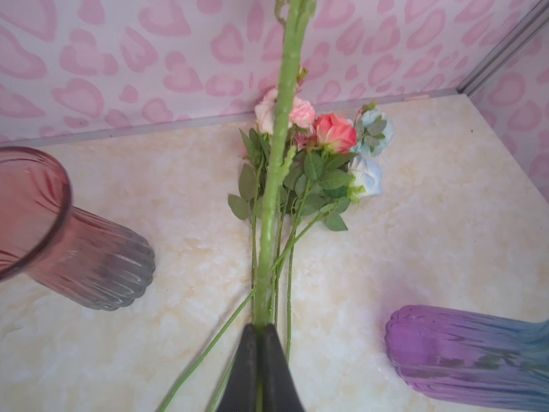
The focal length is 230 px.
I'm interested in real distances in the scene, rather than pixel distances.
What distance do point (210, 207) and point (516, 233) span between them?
0.58 metres

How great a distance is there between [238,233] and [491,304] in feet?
1.44

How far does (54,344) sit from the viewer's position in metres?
0.28

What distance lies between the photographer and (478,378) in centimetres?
24.3

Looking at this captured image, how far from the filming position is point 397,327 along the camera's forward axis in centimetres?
33.6

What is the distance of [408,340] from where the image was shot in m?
0.32

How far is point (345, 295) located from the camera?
377 mm

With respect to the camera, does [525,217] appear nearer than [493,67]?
Yes

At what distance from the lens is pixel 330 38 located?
1.414ft

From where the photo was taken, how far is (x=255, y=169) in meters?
0.41

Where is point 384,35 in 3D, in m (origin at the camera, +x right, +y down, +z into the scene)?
(0.210, -0.307, 0.461)

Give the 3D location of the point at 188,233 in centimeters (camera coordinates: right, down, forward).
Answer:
(-14.4, 4.3, 37.1)

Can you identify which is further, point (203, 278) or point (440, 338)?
point (203, 278)

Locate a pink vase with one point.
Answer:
[8, 220]

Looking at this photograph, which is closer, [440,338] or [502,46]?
[440,338]

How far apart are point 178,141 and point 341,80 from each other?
37.3 centimetres

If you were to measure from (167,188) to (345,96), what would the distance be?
1.491ft

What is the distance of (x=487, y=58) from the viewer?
0.60m
